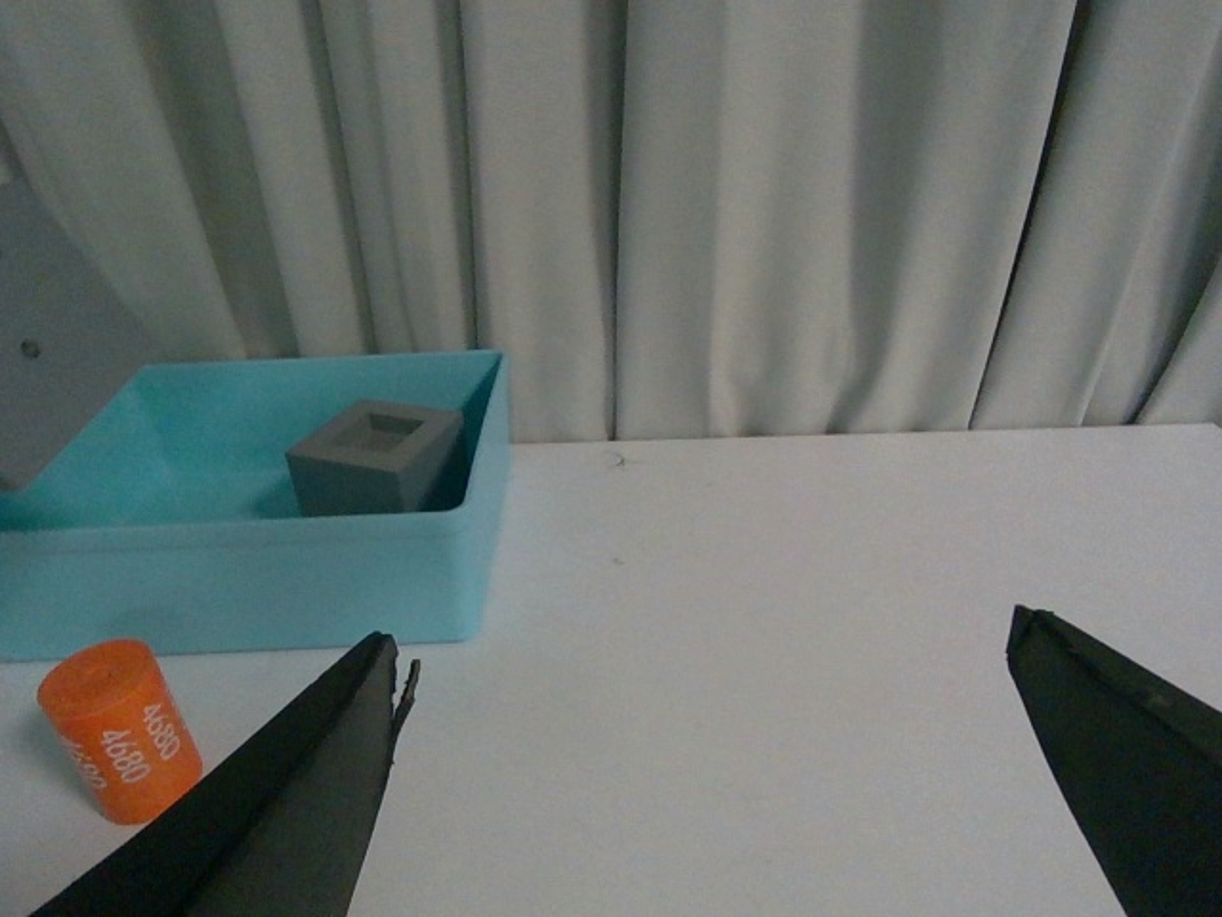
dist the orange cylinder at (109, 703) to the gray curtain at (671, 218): 18.1 inches
